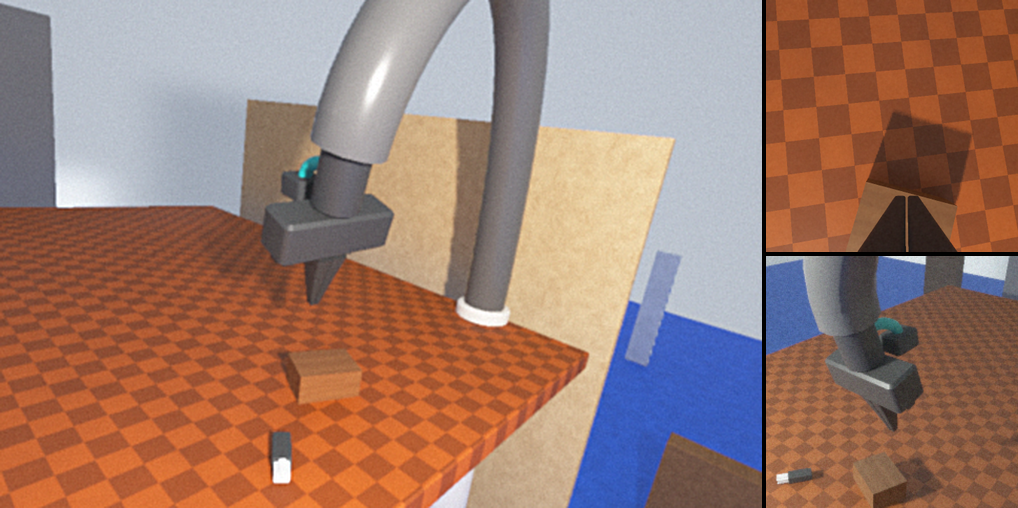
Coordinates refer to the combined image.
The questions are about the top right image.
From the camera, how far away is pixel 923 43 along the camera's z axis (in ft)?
0.688

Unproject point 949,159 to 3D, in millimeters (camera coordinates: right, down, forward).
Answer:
(50, 29, 197)

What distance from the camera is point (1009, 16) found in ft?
0.716

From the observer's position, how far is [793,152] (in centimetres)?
19.2

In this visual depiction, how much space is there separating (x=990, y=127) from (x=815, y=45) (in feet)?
0.547

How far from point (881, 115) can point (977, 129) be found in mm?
85

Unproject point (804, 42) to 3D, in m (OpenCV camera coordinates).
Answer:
(-0.074, -0.071, 0.204)

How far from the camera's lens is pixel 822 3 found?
8.26 inches

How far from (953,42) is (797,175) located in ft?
0.576

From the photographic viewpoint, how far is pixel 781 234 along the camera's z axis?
18.3 centimetres

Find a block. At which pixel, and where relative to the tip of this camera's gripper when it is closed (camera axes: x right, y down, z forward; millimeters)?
(881, 199), offset (-13, 15, 55)

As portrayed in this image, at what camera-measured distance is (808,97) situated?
19.8 centimetres

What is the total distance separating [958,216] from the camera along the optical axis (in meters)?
0.191

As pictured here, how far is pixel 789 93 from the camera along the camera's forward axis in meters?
0.198
